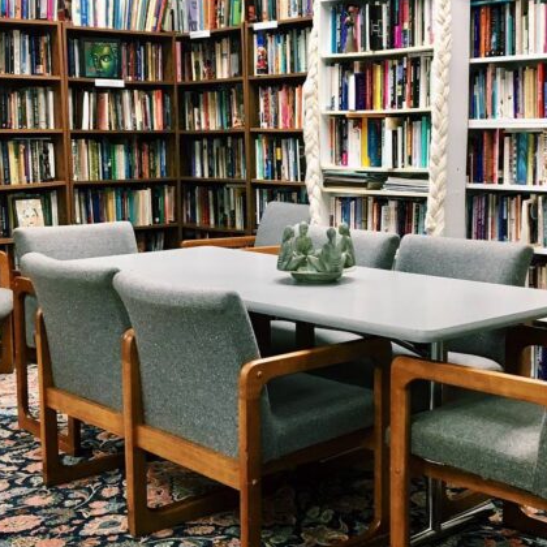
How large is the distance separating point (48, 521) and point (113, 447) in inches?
29.3

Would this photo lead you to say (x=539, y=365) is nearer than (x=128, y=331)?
No

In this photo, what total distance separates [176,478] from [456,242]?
4.34 feet

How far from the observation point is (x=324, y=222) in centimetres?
528

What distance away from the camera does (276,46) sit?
5.65 m

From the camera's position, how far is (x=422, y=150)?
4.82 metres

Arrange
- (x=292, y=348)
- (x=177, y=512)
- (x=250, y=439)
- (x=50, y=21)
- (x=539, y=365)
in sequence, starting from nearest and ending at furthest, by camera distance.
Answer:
1. (x=250, y=439)
2. (x=177, y=512)
3. (x=292, y=348)
4. (x=539, y=365)
5. (x=50, y=21)

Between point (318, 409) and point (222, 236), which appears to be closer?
point (318, 409)

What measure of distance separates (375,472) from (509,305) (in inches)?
24.4

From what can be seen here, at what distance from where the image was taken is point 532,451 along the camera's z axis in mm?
2246

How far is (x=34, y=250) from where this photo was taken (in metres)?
4.30

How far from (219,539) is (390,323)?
0.94m

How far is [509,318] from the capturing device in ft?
8.41

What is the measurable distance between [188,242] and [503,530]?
2484 mm

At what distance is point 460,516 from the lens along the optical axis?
2.98 metres

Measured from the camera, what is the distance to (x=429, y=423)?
248 cm

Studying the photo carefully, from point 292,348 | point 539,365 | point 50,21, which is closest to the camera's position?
point 292,348

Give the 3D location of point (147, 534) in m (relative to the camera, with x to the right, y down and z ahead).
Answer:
(-0.38, 0.80, 2.94)

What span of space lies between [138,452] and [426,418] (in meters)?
0.88

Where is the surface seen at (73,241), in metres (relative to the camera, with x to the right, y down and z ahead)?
(-0.91, -0.15, 4.41)

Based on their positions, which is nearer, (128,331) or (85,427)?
(128,331)

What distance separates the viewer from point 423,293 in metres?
2.93

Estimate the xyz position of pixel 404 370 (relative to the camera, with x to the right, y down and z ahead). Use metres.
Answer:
(0.34, 0.25, 2.45)
